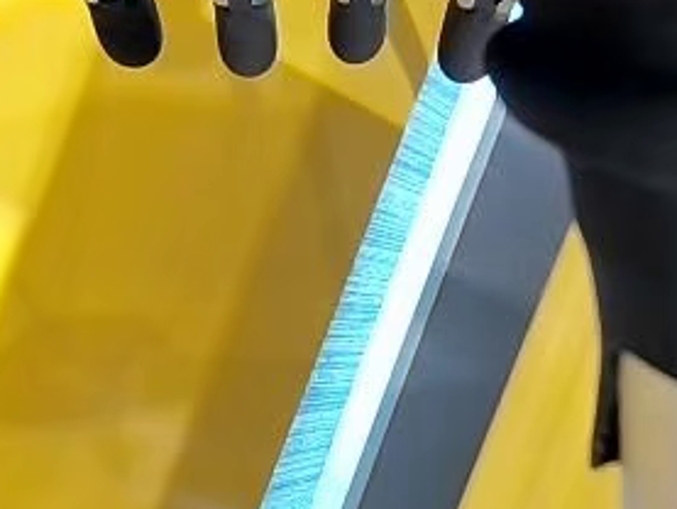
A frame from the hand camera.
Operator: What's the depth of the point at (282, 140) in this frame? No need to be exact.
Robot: 18 in.
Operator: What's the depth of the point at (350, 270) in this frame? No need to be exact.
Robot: 23 in.
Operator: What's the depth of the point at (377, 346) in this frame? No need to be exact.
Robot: 31 in.
